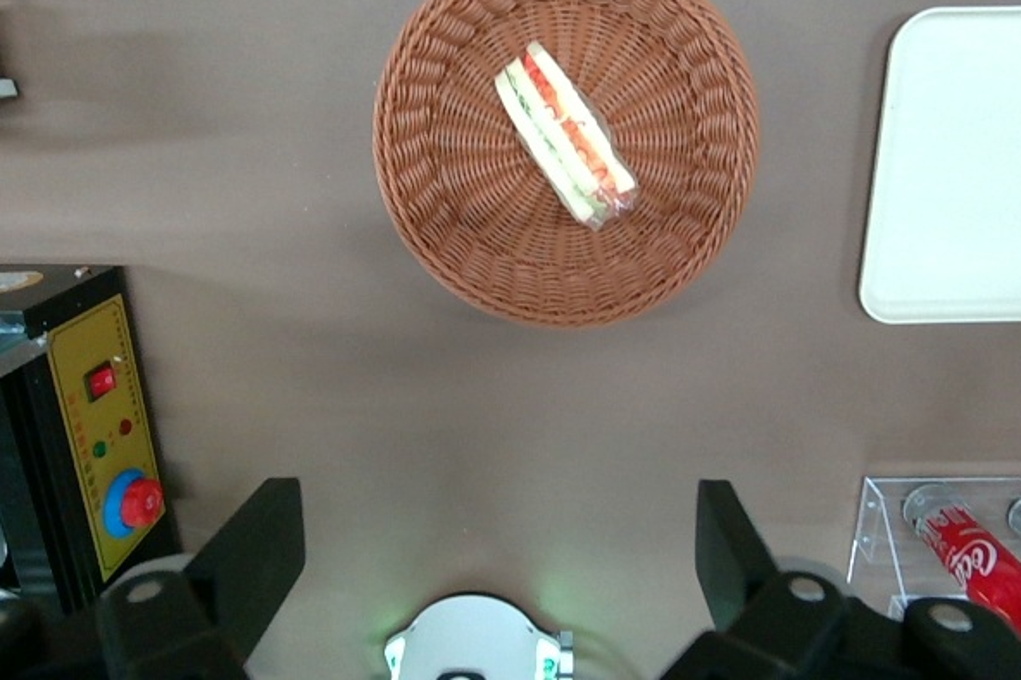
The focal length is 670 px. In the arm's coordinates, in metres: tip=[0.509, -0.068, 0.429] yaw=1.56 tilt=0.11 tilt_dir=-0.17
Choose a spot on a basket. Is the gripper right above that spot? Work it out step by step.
Basket: at (637, 37)
Going straight down, the gripper lands at: (545, 201)
Offset right in the picture ~ 0.074 m
Offset up in the picture ~ 0.130 m
Picture right, in the arm's axes = (cos(yaw), sin(yaw)) = (cos(1.56), sin(1.56)) = (0.011, 1.000)
Picture up, in the arm's axes = (-sin(yaw), cos(yaw)) = (-1.000, 0.011)
Move = offset right * picture right + offset up * picture up = 0.074 * (0.011, 1.000) + 0.130 * (-1.000, 0.011) = (-0.129, 0.075) m
New position = tip + move = (0.509, -0.068) + (-0.129, 0.075) = (0.380, 0.007) m
Length of the move = sqrt((-0.129)**2 + 0.075**2) = 0.149 m
Lined up (within 0.02 m)? 0.149 >= 0.02, so no
